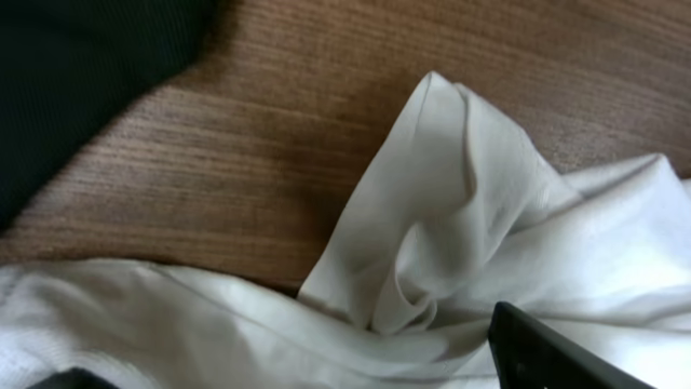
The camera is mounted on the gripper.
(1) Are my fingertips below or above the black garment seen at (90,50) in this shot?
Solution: In the shot, the fingertips are below the black garment seen at (90,50).
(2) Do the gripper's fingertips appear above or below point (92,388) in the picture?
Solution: The gripper's fingertips appear above point (92,388) in the picture.
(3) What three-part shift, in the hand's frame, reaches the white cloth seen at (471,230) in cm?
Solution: That's 4.0 centimetres right, 1.4 centimetres up and 2.3 centimetres forward.
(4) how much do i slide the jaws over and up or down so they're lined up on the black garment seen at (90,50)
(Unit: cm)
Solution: You'd go 5.3 centimetres left and 6.7 centimetres up.
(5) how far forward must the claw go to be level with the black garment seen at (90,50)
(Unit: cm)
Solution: Roughly 0.9 centimetres ahead of the tips.
